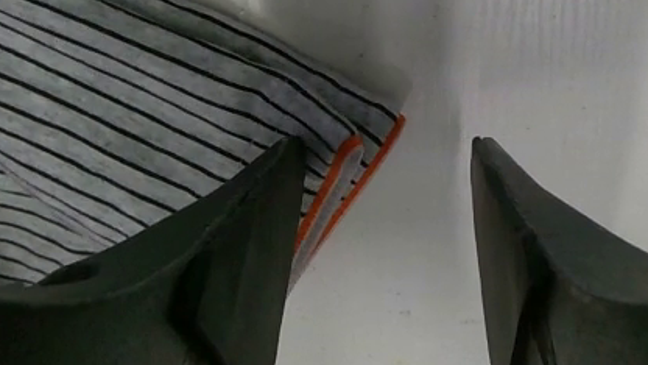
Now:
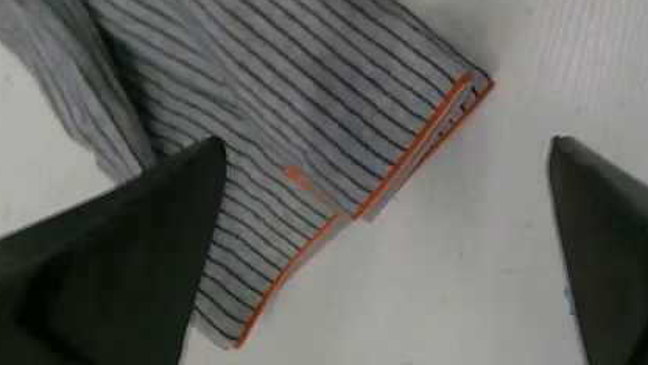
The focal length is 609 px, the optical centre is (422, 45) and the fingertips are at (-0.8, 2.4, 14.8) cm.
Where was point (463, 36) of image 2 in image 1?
[354, 57]
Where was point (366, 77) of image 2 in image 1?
[218, 149]
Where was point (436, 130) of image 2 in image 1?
[334, 199]
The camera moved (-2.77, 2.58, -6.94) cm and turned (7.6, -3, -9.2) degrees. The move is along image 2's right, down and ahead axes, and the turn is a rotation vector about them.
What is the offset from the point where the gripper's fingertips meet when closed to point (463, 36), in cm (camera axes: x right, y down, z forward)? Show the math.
Same point in image 1: (354, 57)
Lens distortion: small
Corrected for the turn = (354, 57) rotated by (-7.6, 3, 9.2) degrees = (378, 129)
Shift in y = 129 - 36 = 93 px
Pixels from centre = 129 - 45 = 84 px
Depth = (focal length * move down - pixels from centre * move ahead) / shift = (609 * 2.58 - 84 * (-6.94)) / 93 = (1571.22 - (-582.96)) / 93 = 2154.18 / 93 = 23.2 cm
Right of the camera = (x - centre x) * depth / focal length = (463 - 422) * 23.2 / 609 = 1.6 cm
Down from the camera = (y - centre y) * depth / focal length = (36 - 45) * 23.2 / 609 = -0.3 cm
From the fingertips = (right, down, depth) - fingertips = (1.6, -0.3, 23.2) - (-0.8, 2.4, 14.8) = (2.4, -2.7, 8.4) cm
Is that point where the fingertips would close? no
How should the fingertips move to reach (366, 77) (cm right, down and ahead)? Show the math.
Same point in image 1: (218, 149)
Lens distortion: small
Corrected for the turn = (218, 149) rotated by (-7.6, 3, 9.2) degrees = (227, 199)
Shift in x = 227 - 366 = -139 px
Pixels from centre = 227 - 422 = -195 px
Depth = (focal length * move right - pixels from centre * move ahead) / shift = (609 * (-2.77) - (-195) * (-6.94)) / (-139) = (-1686.93 - 1353.3) / (-139) = -3040.23 / (-139) = 21.9 cm
Right of the camera = (x - centre x) * depth / focal length = (366 - 422) * 21.9 / 609 = -2.0 cm
Down from the camera = (y - centre y) * depth / focal length = (77 - 45) * 21.9 / 609 = 1.2 cm
From the fingertips = (right, down, depth) - fingertips = (-2.0, 1.2, 21.9) - (-0.8, 2.4, 14.8) = (-1.2, -1.2, 7.1) cm
Is that point where the fingertips would close? no
